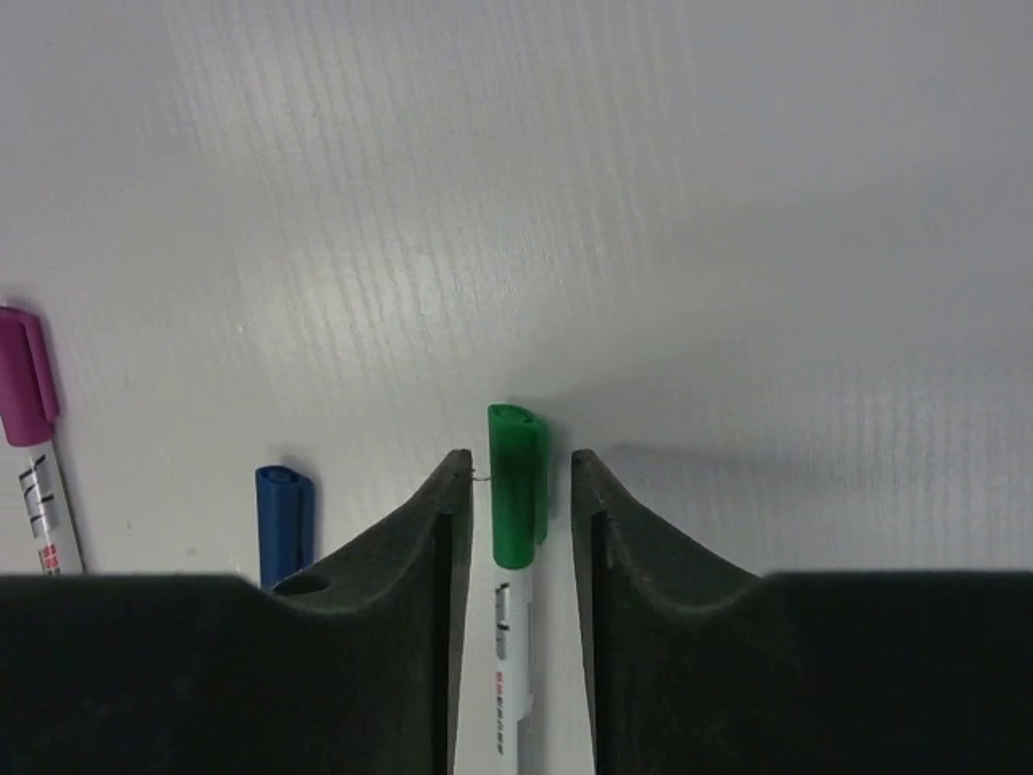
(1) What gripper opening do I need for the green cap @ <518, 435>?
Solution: Close to 0.014 metres.
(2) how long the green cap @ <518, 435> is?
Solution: Probably 0.042 metres.
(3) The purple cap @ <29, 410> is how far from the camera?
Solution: Around 0.186 metres.
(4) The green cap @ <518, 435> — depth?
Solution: I'd say 0.152 metres.
